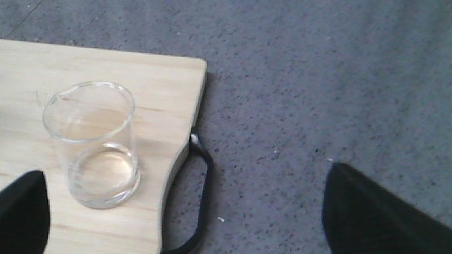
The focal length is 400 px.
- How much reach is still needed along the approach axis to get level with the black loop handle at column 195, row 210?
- 11.7 cm.
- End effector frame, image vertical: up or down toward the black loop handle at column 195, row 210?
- Down.
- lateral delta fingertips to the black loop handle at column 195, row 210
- Right by 0.5 cm.
